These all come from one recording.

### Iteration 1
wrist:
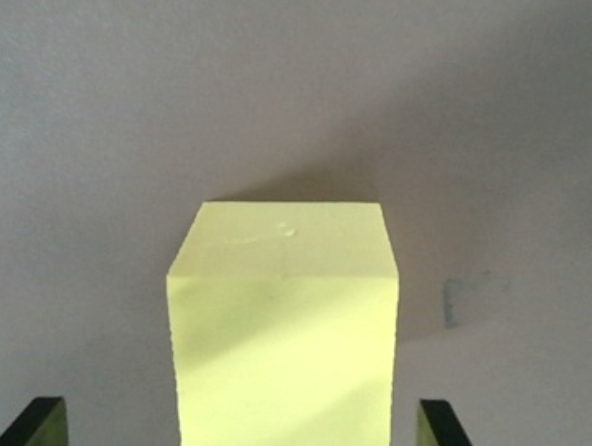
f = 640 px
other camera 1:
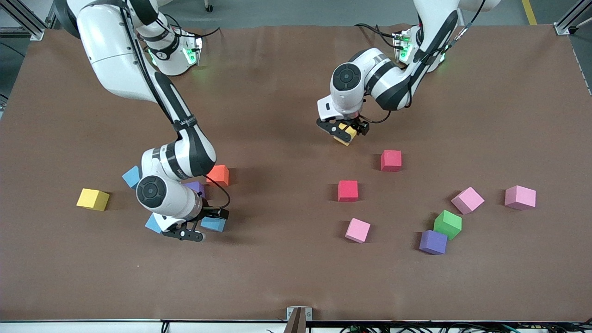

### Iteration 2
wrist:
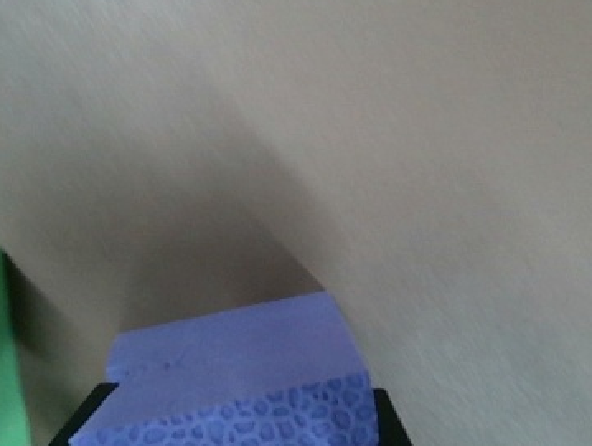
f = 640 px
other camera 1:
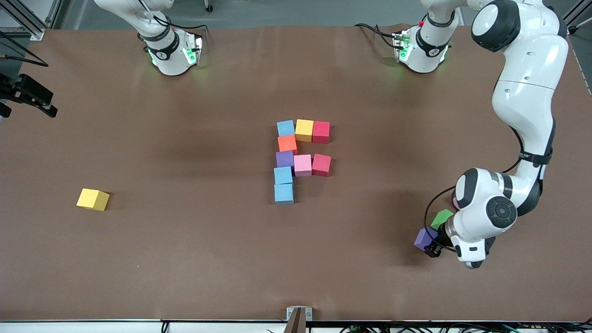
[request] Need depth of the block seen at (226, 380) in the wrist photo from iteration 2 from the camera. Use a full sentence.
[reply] The estimated depth of the block seen at (226, 380) in the wrist photo from iteration 2 from the camera is 13.0 centimetres.

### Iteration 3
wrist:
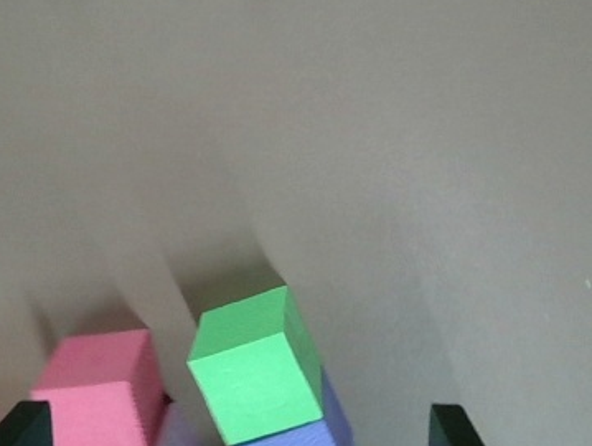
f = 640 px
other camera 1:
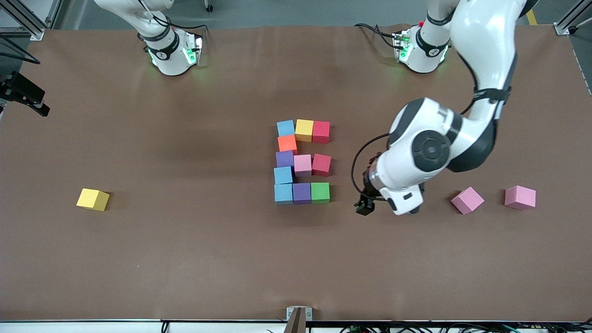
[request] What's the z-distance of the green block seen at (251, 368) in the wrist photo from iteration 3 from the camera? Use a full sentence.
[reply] The distance from the camera to the green block seen at (251, 368) in the wrist photo from iteration 3 is 35.9 centimetres.
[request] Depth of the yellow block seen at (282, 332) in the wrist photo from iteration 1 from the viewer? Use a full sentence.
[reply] The z-distance from the camera to the yellow block seen at (282, 332) in the wrist photo from iteration 1 is 17.7 centimetres.
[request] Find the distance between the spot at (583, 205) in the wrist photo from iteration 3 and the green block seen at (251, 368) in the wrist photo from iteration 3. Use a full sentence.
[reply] distance from the spot at (583, 205) in the wrist photo from iteration 3 to the green block seen at (251, 368) in the wrist photo from iteration 3 is roughly 22.0 centimetres
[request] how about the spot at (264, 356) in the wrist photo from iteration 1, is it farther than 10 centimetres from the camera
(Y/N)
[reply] Y
